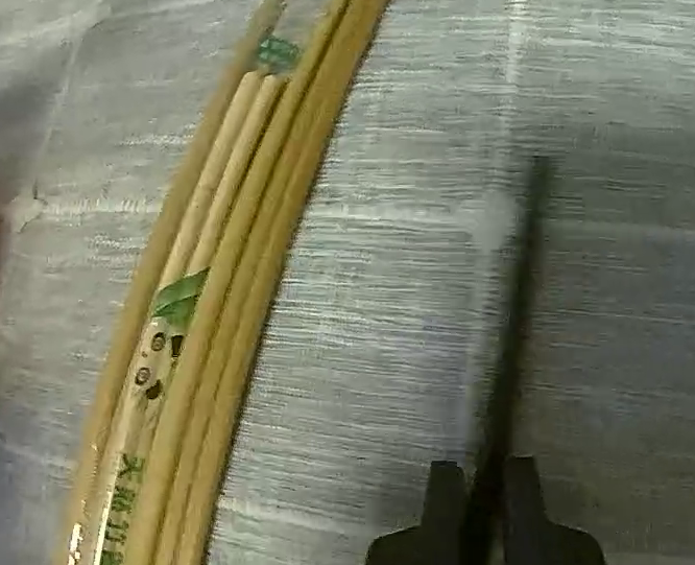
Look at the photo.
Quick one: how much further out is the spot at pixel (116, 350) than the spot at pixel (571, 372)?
Roughly 0.028 metres.
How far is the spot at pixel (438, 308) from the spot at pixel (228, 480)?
Roughly 0.062 metres.
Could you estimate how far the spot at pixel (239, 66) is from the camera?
Roughly 0.166 metres.
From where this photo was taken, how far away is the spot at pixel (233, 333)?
Roughly 0.145 metres.
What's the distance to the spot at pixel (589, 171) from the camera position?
Roughly 0.133 metres.
